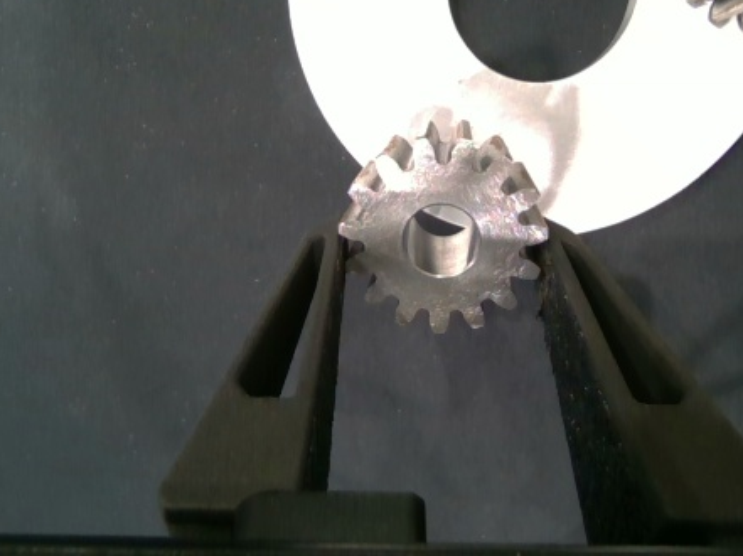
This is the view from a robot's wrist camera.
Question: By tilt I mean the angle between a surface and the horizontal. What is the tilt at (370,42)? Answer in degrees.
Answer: approx. 3°

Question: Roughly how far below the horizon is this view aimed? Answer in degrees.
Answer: approx. 73°

